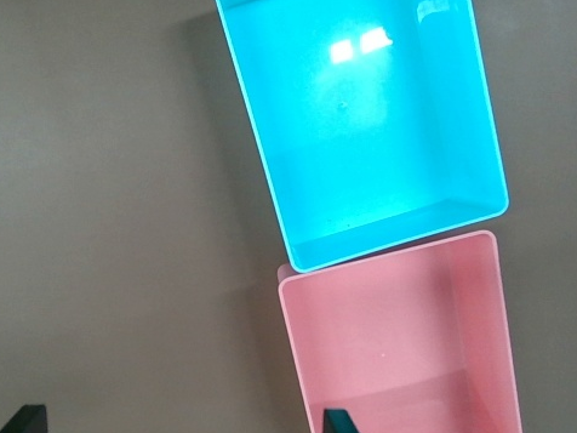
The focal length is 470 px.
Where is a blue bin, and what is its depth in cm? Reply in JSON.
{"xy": [355, 51], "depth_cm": 55.9}
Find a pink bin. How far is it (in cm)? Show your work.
Position in the image: (401, 342)
Opposite edges: (303, 394), (511, 357)
Size in the image = √((511 - 303)² + (394 - 357)²) = 211 px
Real size ≈ 25.4 cm
Depth = focal length · real size / size in the image = 470 · 25.4 / 211 = 56.6 cm
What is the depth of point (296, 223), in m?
0.599
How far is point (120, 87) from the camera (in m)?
0.566
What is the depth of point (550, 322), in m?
0.615
